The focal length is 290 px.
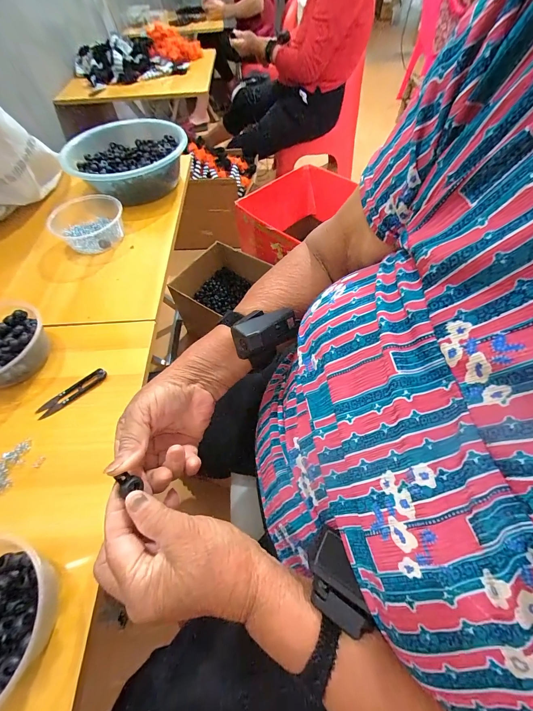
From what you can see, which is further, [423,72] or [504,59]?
[423,72]

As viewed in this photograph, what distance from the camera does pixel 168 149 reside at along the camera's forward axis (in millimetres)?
660

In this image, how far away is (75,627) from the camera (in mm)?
289

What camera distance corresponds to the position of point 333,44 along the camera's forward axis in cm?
105.1

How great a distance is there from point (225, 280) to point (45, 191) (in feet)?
1.739

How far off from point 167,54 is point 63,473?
1.584 meters

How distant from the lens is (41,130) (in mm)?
1095

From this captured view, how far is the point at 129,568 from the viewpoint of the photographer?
0.195 meters

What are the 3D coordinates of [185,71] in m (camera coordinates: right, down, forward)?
(-0.342, -1.197, 1.211)

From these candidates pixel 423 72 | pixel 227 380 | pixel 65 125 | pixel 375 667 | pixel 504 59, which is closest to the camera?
pixel 504 59

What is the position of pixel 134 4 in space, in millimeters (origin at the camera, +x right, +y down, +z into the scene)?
(-682, -1805, 1477)

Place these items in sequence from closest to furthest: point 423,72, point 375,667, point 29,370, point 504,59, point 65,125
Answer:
point 504,59, point 375,667, point 29,370, point 65,125, point 423,72

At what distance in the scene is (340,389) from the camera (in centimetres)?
20.1

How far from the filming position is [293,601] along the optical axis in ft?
0.637

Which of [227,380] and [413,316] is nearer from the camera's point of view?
[413,316]

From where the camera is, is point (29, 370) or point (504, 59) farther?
point (29, 370)

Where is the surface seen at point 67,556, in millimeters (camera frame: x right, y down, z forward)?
(-219, 222, 317)

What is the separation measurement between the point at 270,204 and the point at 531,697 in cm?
116.9

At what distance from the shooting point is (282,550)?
297 mm

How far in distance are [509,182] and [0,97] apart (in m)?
1.527

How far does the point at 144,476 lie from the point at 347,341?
0.207 metres

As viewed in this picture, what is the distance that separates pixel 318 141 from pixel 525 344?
5.389ft

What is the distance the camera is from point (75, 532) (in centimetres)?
33.1
